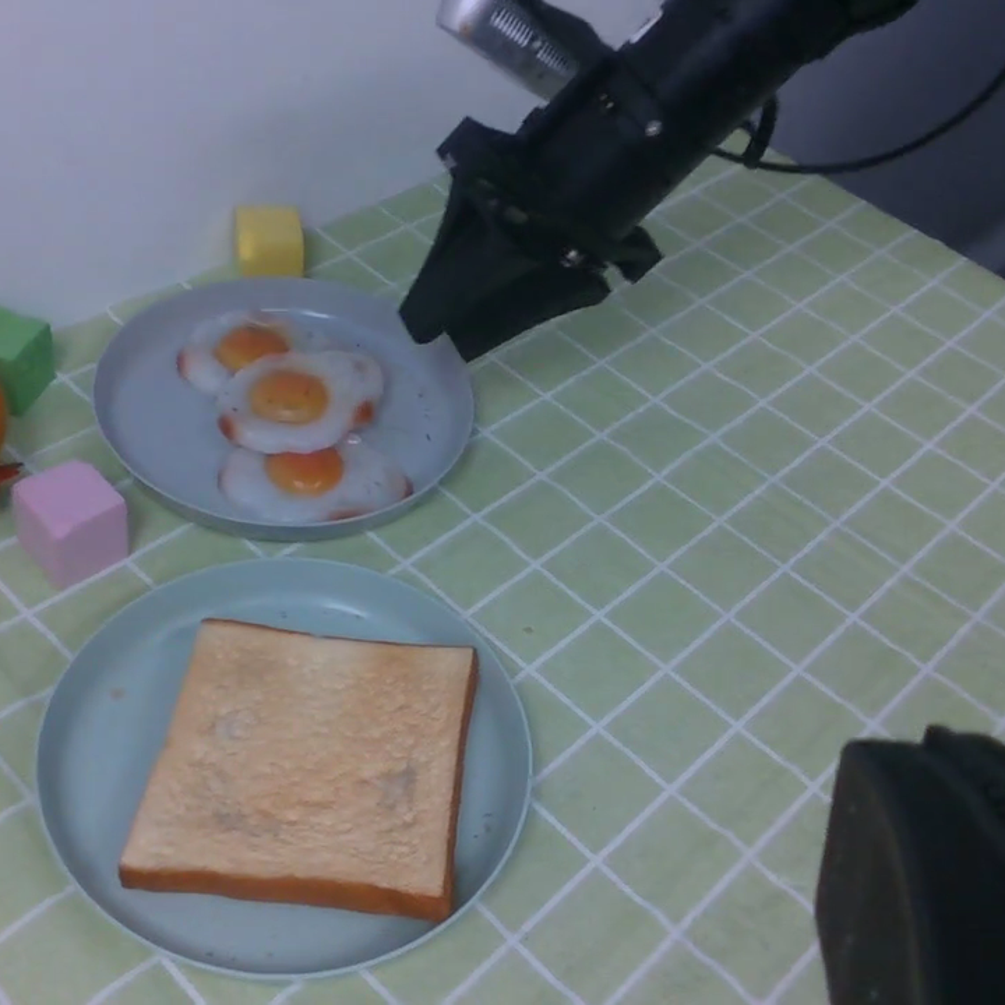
Q1. How wide is the pink block at [70, 514], so I know how far to open the claw?
A. 0.028 m
B. 0.139 m
C. 0.082 m
D. 0.048 m
A1. D. 0.048 m

